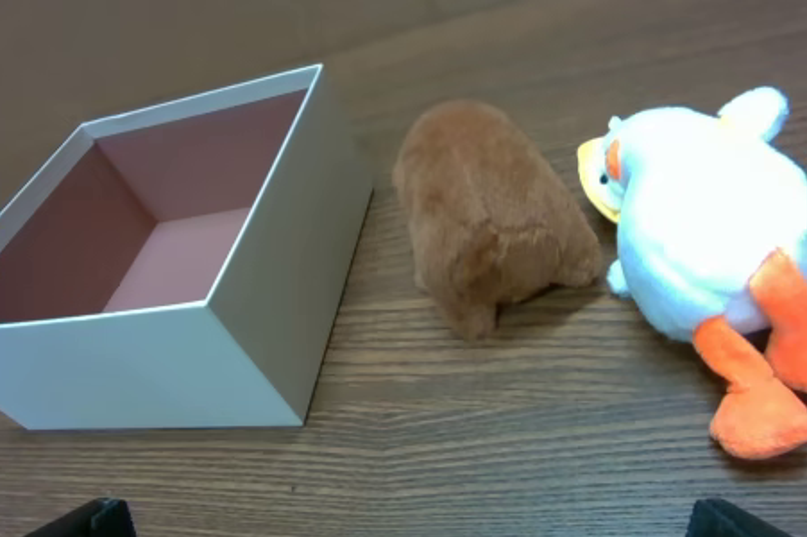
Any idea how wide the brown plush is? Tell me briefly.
About 0.070 metres.

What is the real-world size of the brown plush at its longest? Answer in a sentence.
That's around 0.101 metres.

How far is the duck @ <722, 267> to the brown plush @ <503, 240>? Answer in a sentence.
It comes to 0.082 metres.

